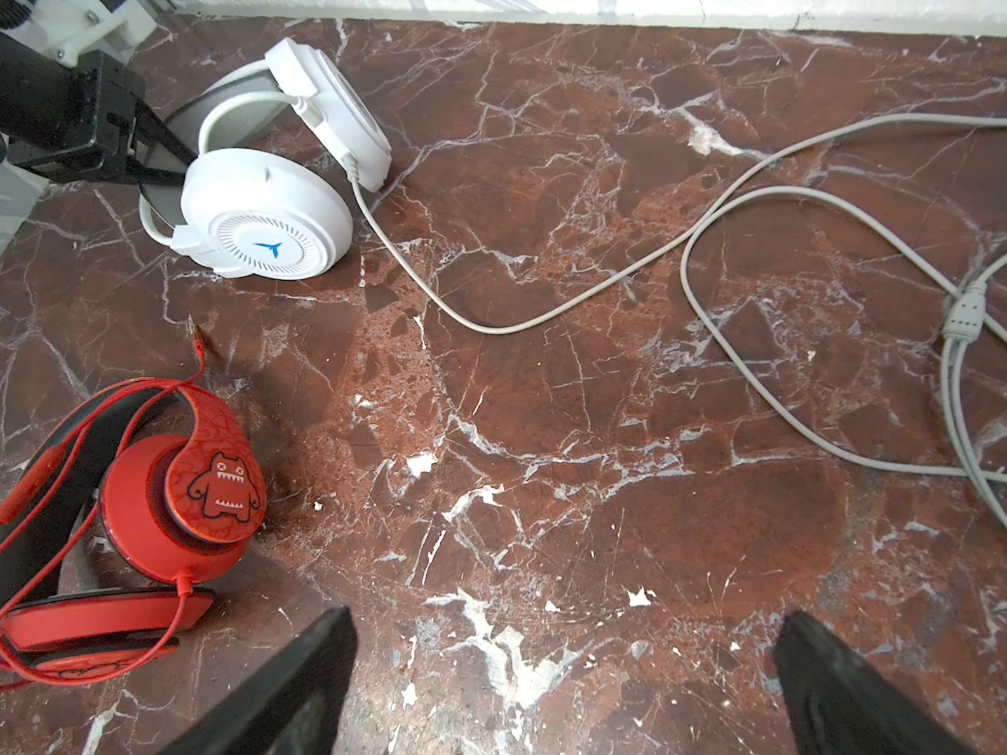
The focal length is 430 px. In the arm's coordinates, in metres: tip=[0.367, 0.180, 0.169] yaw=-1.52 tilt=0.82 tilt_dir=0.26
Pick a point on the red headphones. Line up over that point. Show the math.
Red headphones: at (179, 488)
Where the gripper would land: (619, 576)
Error right in the picture ≈ -0.232 m
Error up in the picture ≈ 0.045 m
Picture right, in the arm's axes = (cos(yaw), sin(yaw)) = (cos(-1.52), sin(-1.52)) = (0.051, -0.999)
Picture up, in the arm's axes = (-sin(yaw), cos(yaw)) = (0.999, 0.051)
Move = error right · picture right + error up · picture up = -0.232 · (0.051, -0.999) + 0.045 · (0.999, 0.051) = (0.033, 0.234) m
Goal = tip + move = (0.367, 0.180) + (0.033, 0.234) = (0.400, 0.414) m
Distance to move = √(0.033² + 0.234²) = 0.236 m
Lined up already (within 0.02 m)? 0.236 ≥ 0.02, so no
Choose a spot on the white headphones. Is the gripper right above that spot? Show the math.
White headphones: at (268, 218)
Where the gripper would land: (619, 576)
Error right in the picture ≈ -0.217 m
Error up in the picture ≈ 0.211 m
Picture right, in the arm's axes = (cos(yaw), sin(yaw)) = (cos(-1.52), sin(-1.52)) = (0.051, -0.999)
Picture up, in the arm's axes = (-sin(yaw), cos(yaw)) = (0.999, 0.051)
Move = error right · picture right + error up · picture up = -0.217 · (0.051, -0.999) + 0.211 · (0.999, 0.051) = (0.200, 0.228) m
Goal = tip + move = (0.367, 0.180) + (0.200, 0.228) = (0.567, 0.408) m
Distance to move = √(0.200² + 0.228²) = 0.303 m
Lined up (within 0.02 m)? 0.303 ≥ 0.02, so no
